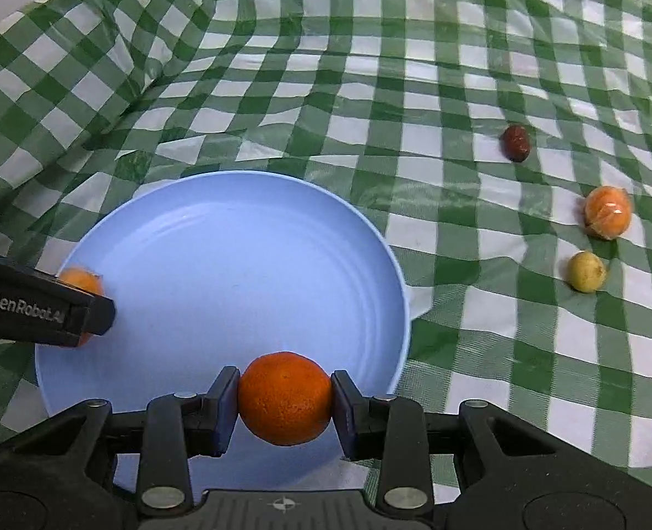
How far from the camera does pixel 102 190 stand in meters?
0.274

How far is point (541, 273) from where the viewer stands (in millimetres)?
241

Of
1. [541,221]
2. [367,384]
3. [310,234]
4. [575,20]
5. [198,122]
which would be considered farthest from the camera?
[575,20]

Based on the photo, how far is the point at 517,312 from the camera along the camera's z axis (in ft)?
0.735

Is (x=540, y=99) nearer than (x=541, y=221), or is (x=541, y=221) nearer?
(x=541, y=221)

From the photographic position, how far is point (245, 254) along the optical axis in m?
0.241

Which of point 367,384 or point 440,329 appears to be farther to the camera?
point 440,329

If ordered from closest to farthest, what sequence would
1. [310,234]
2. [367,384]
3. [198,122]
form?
[367,384] → [310,234] → [198,122]

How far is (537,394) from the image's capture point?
19.3 centimetres

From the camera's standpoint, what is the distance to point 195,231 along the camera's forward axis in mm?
249

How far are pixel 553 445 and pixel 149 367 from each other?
7.50 inches

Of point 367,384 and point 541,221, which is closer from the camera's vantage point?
point 367,384

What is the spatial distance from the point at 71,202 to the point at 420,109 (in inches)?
11.92

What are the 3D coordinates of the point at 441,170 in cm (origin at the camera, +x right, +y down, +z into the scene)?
(8.7, -7.0, 29.4)

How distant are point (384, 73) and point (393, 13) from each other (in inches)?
4.26

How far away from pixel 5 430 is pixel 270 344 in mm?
161

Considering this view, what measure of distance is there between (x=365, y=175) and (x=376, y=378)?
15.2 cm

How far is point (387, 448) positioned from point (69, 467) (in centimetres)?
6.0

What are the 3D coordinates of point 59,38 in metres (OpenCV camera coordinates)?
(-0.236, -0.213, 0.276)

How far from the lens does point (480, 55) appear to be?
406 mm

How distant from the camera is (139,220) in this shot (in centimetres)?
24.5

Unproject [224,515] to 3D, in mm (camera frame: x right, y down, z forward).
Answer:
(-14, 36, 51)

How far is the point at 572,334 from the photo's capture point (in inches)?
8.47
